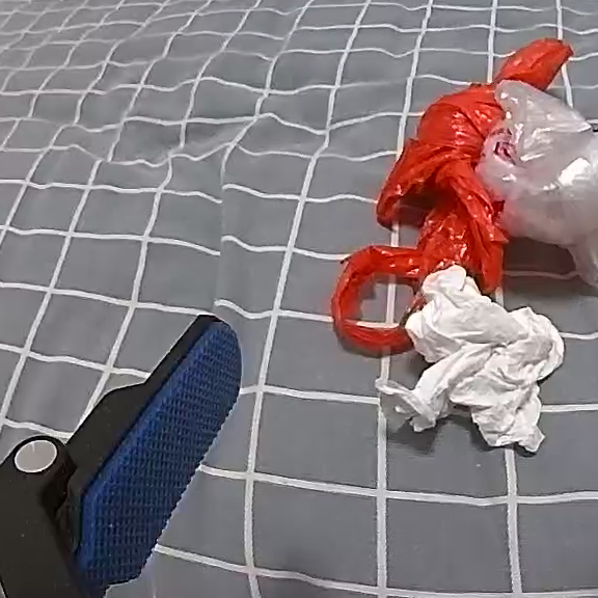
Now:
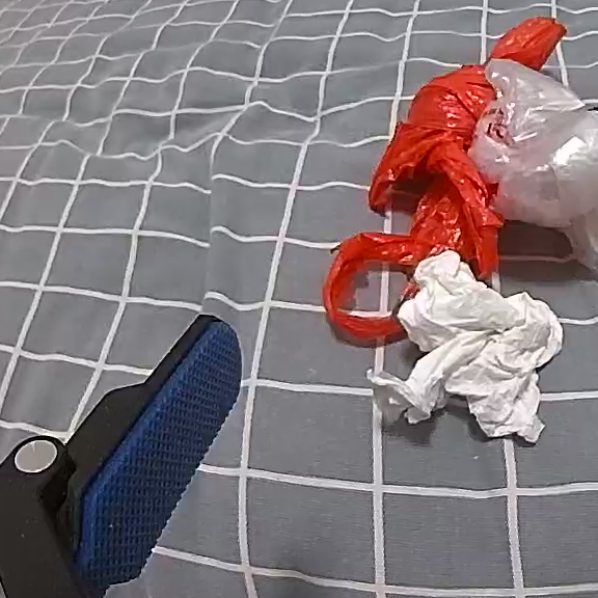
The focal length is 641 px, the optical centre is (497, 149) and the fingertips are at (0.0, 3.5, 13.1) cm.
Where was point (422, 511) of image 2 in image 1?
[424, 516]
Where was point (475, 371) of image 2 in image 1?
[479, 382]
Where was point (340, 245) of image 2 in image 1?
[348, 257]
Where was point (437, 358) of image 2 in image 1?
[443, 369]
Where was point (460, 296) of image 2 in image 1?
[466, 309]
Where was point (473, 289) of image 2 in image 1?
[479, 303]
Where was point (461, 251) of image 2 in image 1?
[467, 266]
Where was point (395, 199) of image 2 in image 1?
[402, 214]
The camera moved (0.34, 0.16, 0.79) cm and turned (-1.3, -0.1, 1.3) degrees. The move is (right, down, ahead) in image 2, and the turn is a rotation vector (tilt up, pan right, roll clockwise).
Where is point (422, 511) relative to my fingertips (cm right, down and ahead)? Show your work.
In image 1: (424, 516)
Lens distortion: too large to triangulate
Estimated depth: about 19.2 cm
Right of the camera: about -2.6 cm
Down from the camera: about 12.3 cm
From the fingertips = (right, down, depth) - fingertips = (-2.6, 12.3, 19.2) - (0.0, 3.5, 13.1) = (-2.6, 8.8, 6.1) cm
Between the fingers? no
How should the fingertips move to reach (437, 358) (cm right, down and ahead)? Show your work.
In image 1: (443, 369)
Lens distortion: small
Without the rotation = (443, 369) rotated by (1.3, 0.1, -1.3) degrees = (449, 354)
Parallax in x = 449 - 437 = 12 px
Pixels from centre = 449 - 497 = -48 px
Depth = (focal length * move right - pixels from centre * move ahead) / parallax = (641 * 0.34 - (-48) * 0.79) / 12 = (217.94 - (-37.92)) / 12 = 255.86 / 12 = 21.3 cm
Right of the camera: about -2.1 cm
Down from the camera: about 7.2 cm
From the fingertips = (right, down, depth) - fingertips = (-2.1, 7.2, 21.3) - (0.0, 3.5, 13.1) = (-2.1, 3.7, 8.2) cm
Between the fingers? no
